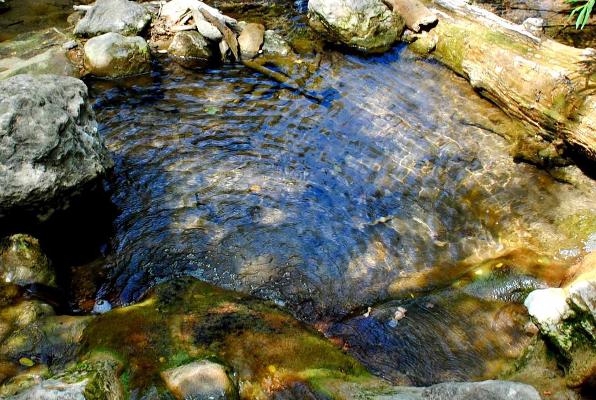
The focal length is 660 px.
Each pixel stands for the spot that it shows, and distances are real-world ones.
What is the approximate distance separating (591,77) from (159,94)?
3461 mm

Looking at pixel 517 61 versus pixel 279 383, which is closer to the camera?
pixel 279 383

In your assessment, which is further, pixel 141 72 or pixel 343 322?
pixel 141 72

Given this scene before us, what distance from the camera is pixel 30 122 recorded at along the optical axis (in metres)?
3.85

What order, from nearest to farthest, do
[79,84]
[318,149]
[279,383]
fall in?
[279,383]
[79,84]
[318,149]

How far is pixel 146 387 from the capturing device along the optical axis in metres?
2.89

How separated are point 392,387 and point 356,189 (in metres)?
2.09

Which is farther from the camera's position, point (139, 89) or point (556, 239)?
point (139, 89)

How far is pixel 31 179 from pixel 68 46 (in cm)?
269

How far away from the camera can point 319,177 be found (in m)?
4.94

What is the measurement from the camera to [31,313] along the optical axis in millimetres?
3452

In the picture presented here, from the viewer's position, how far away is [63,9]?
6.93 metres

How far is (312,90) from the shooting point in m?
5.89

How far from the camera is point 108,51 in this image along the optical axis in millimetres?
5855

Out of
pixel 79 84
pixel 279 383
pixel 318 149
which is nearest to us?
pixel 279 383

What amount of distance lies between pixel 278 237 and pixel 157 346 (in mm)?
1422

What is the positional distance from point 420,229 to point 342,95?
5.73 feet

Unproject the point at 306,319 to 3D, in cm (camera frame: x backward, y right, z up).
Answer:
(-384, 4, -66)

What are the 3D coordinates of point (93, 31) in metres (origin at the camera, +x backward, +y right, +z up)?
(-6.20, -1.99, 1.64)

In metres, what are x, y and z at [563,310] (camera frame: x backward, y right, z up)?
(-3.40, 1.29, -0.53)

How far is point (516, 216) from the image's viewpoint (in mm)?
4621

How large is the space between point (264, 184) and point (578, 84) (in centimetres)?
242

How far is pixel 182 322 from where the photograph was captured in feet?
10.8
